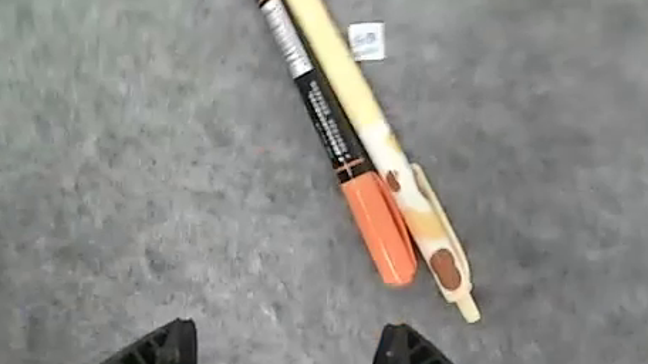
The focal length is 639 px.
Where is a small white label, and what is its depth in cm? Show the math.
Location: (364, 39)
Opposite edges: (365, 23), (368, 61)
Size in the image = sqrt((368 - 365)^2 + (61 - 23)^2) = 38 px
Real size: about 1.4 cm
Depth = focal length * real size / size in the image = 639 * 1.4 / 38 = 23.5 cm
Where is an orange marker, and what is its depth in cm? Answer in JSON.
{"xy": [322, 109], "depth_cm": 22.6}
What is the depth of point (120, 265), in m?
0.225
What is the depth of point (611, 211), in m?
0.240
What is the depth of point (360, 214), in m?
0.226
